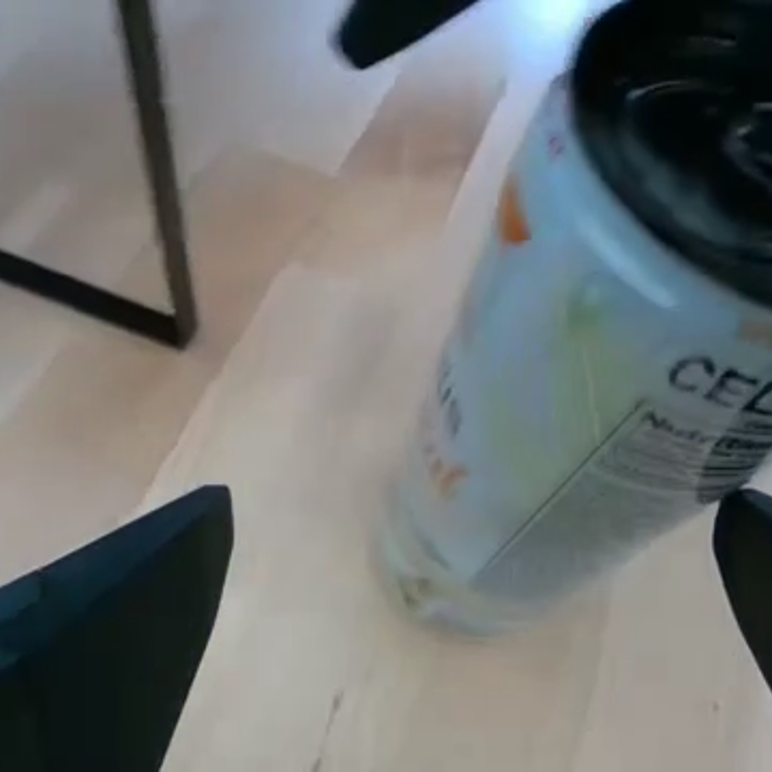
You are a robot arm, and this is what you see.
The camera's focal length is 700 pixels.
TCP to the can located at [610, 365], side/vertical/depth components?
Right by 2.0 centimeters, up by 2.5 centimeters, back by 0.1 centimeters
